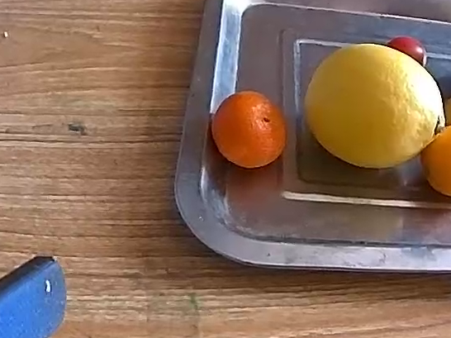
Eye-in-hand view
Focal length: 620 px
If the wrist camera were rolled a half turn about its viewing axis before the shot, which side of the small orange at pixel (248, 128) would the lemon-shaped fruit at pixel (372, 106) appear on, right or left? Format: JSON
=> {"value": "left"}
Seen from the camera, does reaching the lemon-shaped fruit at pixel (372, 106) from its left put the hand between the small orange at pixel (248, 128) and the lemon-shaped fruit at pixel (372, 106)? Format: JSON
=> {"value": "yes"}
